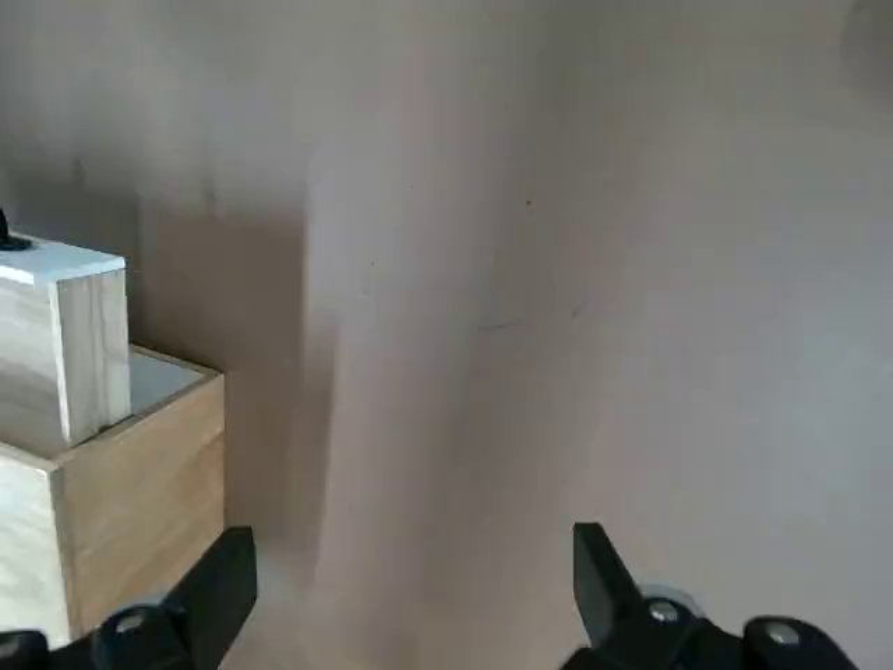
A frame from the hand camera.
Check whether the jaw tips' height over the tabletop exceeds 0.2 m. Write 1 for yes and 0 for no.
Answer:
1.
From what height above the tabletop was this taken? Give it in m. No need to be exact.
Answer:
0.46 m.
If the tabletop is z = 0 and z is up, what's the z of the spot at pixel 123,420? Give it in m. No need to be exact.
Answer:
0.12 m.
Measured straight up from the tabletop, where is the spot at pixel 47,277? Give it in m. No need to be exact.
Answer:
0.18 m.
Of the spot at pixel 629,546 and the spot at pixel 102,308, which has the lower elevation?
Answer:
The spot at pixel 629,546.
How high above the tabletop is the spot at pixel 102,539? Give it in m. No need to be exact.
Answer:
0.17 m.
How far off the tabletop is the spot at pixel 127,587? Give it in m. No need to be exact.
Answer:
0.15 m.
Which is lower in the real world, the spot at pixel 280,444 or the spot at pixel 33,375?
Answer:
The spot at pixel 280,444.
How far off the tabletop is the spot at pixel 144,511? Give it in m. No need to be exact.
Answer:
0.12 m.
